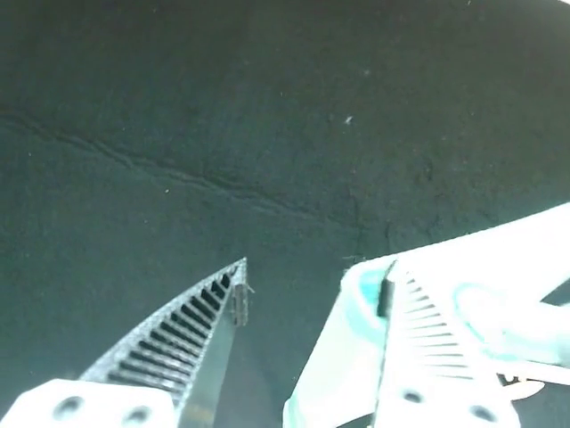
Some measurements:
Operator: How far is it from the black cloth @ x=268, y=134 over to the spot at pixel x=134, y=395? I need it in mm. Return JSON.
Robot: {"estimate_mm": 246}
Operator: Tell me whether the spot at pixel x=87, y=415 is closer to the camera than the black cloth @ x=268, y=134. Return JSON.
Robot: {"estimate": true}
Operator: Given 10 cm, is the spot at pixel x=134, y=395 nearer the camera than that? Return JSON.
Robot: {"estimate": true}
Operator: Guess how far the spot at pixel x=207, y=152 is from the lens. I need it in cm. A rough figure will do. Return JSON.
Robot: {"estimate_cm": 30}
